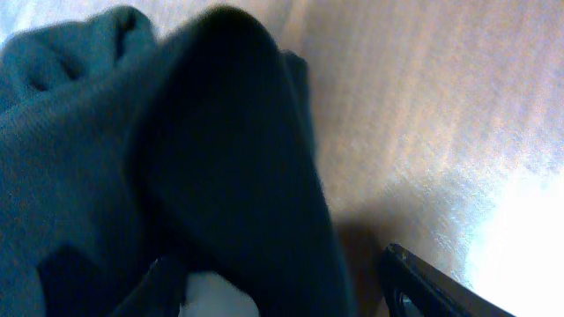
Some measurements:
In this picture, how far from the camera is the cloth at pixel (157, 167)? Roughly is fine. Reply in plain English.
Roughly 4 inches from the viewpoint.
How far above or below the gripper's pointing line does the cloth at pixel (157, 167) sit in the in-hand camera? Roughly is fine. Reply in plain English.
About 1 inch up.
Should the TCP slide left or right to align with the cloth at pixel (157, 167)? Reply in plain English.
Looks like left.
